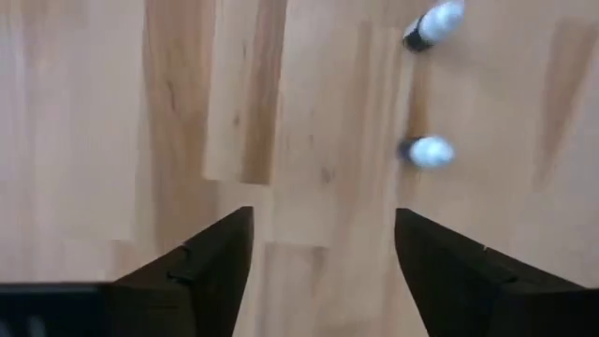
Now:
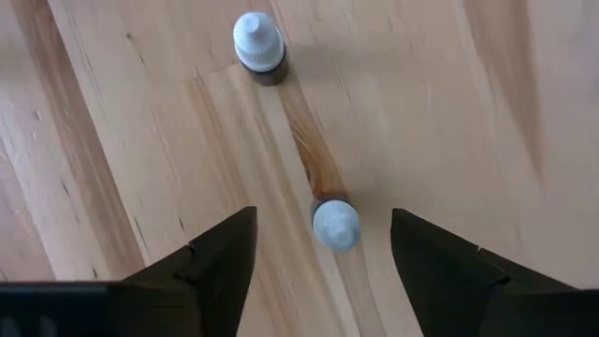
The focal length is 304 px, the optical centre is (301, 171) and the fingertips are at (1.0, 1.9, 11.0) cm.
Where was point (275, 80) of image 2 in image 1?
[419, 49]
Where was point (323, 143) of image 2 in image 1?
[426, 109]
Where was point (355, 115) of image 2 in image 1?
[454, 101]
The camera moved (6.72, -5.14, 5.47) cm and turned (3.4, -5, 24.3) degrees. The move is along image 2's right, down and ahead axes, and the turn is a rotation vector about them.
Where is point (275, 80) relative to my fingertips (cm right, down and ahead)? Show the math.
Match in image 1: (419, 49)
Lens distortion: small
With the camera's turn undone = (419, 49) rotated by (-3.4, 5, -24.3) degrees = (388, 23)
Disparity in x = 388 - 275 = 113 px
Pixels from centre = 388 - 301 = 87 px
Depth = (focal length * move right - pixels from centre * move ahead) / disparity = (304 * 6.72 - 87 * 5.47) / 113 = (2042.88 - 475.89) / 113 = 1566.99 / 113 = 13.9 cm
Right of the camera = (x - centre x) * depth / focal length = (275 - 301) * 13.9 / 304 = -1.2 cm
Down from the camera = (y - centre y) * depth / focal length = (80 - 171) * 13.9 / 304 = -4.2 cm
From the fingertips = (right, down, depth) - fingertips = (-1.2, -4.2, 13.9) - (1.0, 1.9, 11.0) = (-2.2, -6.1, 2.9) cm
Is that point where the fingertips would close? no
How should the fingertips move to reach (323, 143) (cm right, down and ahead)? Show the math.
Match in image 1: (426, 109)
Lens distortion: small
With the camera's turn undone = (426, 109) rotated by (-3.4, 5, -24.3) degrees = (421, 73)
Disparity in x = 421 - 323 = 98 px
Pixels from centre = 421 - 301 = 120 px
Depth = (focal length * move right - pixels from centre * move ahead) / disparity = (304 * 6.72 - 120 * 5.47) / 98 = (2042.88 - 656.4) / 98 = 1386.48 / 98 = 14.1 cm
Right of the camera = (x - centre x) * depth / focal length = (323 - 301) * 14.1 / 304 = 1.0 cm
Down from the camera = (y - centre y) * depth / focal length = (143 - 171) * 14.1 / 304 = -1.3 cm
From the fingertips = (right, down, depth) - fingertips = (1.0, -1.3, 14.1) - (1.0, 1.9, 11.0) = (0.0, -3.2, 3.1) cm
Is that point where the fingertips would close? no
